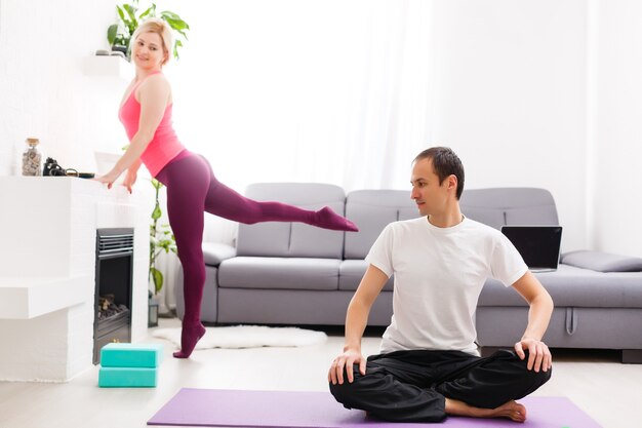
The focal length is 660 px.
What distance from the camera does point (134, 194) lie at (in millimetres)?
3715

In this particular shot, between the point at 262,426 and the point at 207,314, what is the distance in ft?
6.74

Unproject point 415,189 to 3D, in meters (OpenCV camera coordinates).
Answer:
(0.31, -0.08, 2.19)

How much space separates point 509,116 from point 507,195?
0.72 metres

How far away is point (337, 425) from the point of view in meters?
2.09

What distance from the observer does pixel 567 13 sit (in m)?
4.98

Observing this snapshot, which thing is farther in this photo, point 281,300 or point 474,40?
point 474,40

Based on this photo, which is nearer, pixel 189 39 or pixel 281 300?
pixel 281 300

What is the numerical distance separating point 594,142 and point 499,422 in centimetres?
322

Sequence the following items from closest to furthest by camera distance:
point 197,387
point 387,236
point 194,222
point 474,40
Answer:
1. point 387,236
2. point 197,387
3. point 194,222
4. point 474,40

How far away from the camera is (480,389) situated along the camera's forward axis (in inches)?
82.8

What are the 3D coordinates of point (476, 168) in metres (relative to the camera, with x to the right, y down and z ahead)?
(1.19, -0.34, 5.05)

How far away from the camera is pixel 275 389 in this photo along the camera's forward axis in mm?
2668

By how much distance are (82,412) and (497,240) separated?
5.15 ft

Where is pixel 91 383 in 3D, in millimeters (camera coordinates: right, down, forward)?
(-960, 709, 2768)

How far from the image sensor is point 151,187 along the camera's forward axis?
470 cm

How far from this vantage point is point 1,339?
2836mm

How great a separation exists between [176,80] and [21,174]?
2.09 m

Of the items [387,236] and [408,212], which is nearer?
[387,236]

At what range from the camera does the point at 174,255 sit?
4938mm

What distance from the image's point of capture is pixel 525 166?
16.5 ft

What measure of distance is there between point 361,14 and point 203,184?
7.91 feet

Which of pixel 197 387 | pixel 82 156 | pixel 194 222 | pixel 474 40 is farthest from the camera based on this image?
pixel 474 40
